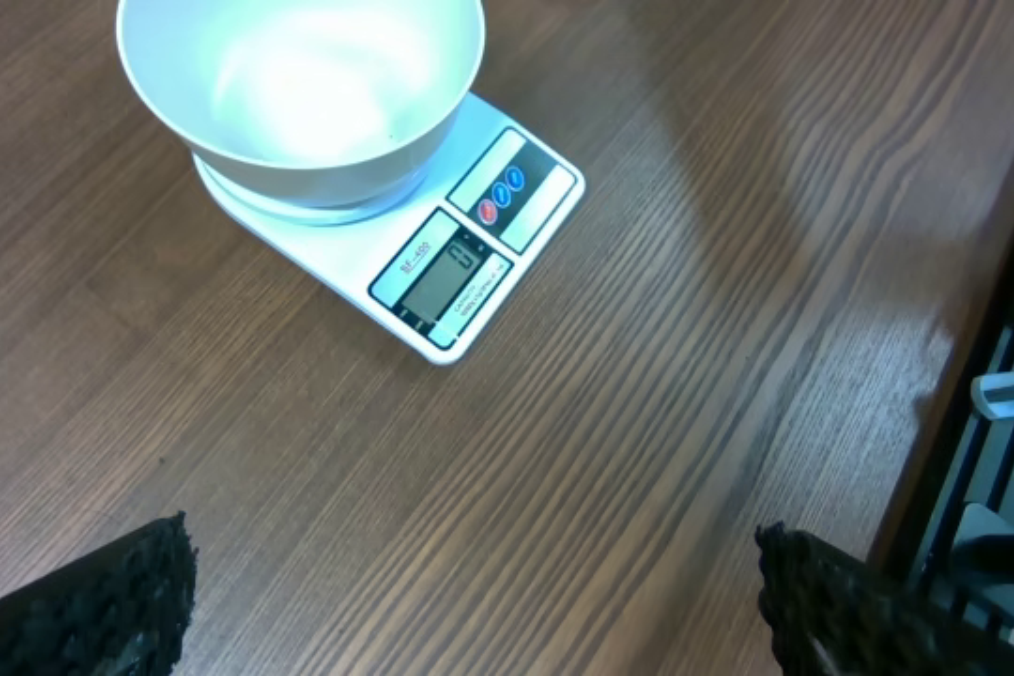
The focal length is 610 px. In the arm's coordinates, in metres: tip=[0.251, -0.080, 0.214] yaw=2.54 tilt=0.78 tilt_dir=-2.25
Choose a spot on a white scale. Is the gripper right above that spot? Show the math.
White scale: pixel (427, 263)
Where the gripper would land: (448, 544)
Gap right in the image ~ -0.017 m
Gap up in the image ~ 0.148 m
Image right, in the arm's axes = (cos(yaw), sin(yaw)) = (cos(2.54), sin(2.54)) = (-0.824, 0.566)
Image up, in the arm's axes = (-sin(yaw), cos(yaw)) = (-0.566, -0.824)
Move = gap right * image right + gap up * image up = -0.017 * (-0.824, 0.566) + 0.148 * (-0.566, -0.824) = (-0.070, -0.132) m
New position = tip + move = (0.251, -0.080) + (-0.070, -0.132) = (0.181, -0.212) m
Distance to move = sqrt((-0.070)**2 + (-0.132)**2) = 0.149 m
Lined up (within 0.02 m)? 0.149 >= 0.02, so no
